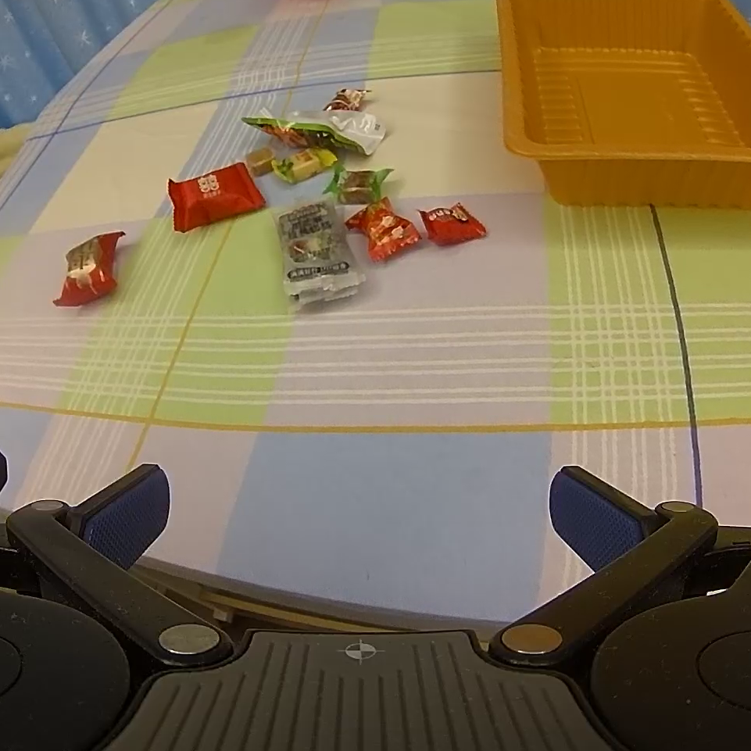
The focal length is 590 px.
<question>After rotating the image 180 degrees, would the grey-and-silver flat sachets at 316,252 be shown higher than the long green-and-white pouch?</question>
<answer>yes</answer>
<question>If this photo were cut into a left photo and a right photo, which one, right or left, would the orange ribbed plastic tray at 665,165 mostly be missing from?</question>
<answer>left</answer>
